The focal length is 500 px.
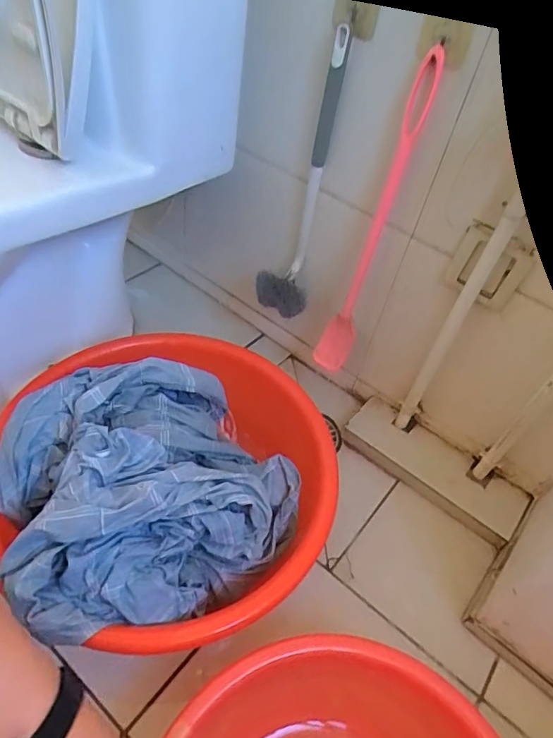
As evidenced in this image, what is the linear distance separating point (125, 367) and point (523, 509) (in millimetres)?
634

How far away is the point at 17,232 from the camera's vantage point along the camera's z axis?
1.769ft

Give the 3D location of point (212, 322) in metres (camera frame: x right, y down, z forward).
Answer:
(-0.140, -0.101, 1.087)

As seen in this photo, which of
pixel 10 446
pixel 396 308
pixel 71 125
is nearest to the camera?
pixel 10 446

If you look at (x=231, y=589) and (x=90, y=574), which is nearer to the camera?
(x=90, y=574)

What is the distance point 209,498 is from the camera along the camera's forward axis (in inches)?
21.07

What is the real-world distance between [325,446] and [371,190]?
378mm

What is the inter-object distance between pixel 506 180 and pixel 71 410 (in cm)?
56.3

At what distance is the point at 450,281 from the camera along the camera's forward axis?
695 millimetres

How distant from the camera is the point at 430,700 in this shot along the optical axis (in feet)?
1.685

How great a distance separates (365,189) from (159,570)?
1.877 feet

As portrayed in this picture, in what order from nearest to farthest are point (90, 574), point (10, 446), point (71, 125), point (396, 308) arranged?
1. point (90, 574)
2. point (10, 446)
3. point (71, 125)
4. point (396, 308)

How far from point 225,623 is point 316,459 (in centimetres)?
28.5

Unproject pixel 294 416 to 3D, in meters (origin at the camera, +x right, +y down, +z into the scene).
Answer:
(0.029, 0.077, 0.801)

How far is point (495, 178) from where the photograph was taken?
56.5 centimetres

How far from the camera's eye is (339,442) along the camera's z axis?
33.99 inches

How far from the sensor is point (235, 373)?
79.2 cm

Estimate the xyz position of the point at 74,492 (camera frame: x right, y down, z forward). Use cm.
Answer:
(-19.7, 12.1, 48.3)

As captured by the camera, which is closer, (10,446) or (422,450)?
(10,446)

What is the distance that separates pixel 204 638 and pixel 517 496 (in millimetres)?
546

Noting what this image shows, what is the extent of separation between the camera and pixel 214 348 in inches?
30.36

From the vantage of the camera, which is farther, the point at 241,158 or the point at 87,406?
the point at 241,158

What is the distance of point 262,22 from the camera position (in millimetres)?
629
